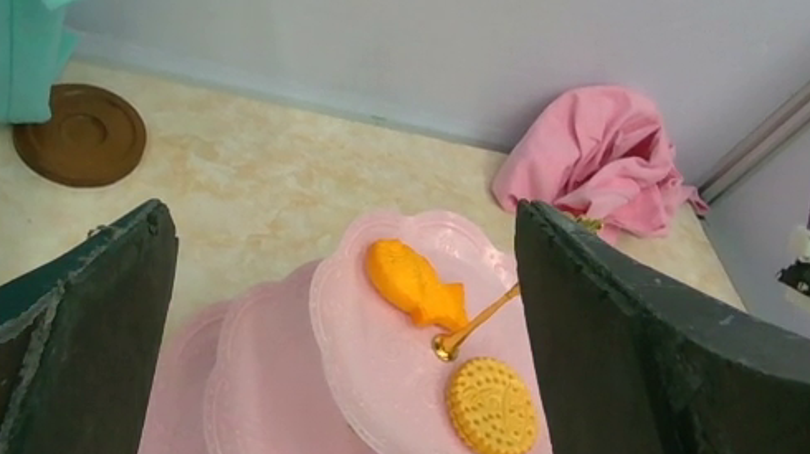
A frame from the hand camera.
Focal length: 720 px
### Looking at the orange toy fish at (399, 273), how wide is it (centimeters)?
2.8 cm

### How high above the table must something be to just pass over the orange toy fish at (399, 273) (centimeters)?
22.3 cm

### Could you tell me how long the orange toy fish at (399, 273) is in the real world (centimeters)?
6.2 cm

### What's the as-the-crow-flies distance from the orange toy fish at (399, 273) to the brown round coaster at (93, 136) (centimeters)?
36.0 cm

